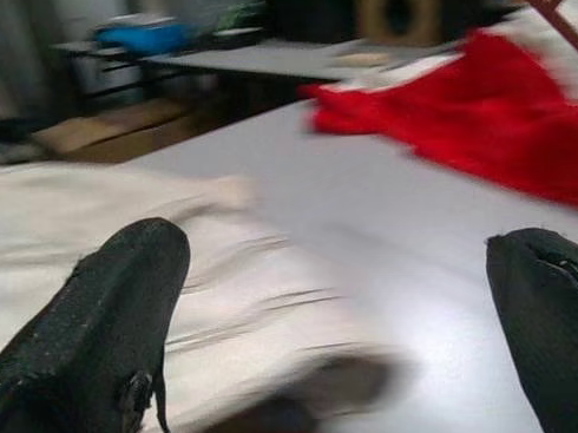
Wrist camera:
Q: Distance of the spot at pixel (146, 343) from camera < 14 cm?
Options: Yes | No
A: Yes
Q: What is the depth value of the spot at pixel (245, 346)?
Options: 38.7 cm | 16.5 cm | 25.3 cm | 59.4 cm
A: 16.5 cm
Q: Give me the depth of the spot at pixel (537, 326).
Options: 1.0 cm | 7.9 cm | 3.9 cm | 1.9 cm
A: 7.9 cm
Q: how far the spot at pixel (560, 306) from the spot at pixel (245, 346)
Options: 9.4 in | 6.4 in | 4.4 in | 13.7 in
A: 4.4 in
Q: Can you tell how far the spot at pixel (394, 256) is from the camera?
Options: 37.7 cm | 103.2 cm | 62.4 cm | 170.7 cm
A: 37.7 cm
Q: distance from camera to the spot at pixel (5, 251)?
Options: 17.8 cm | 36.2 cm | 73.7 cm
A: 17.8 cm
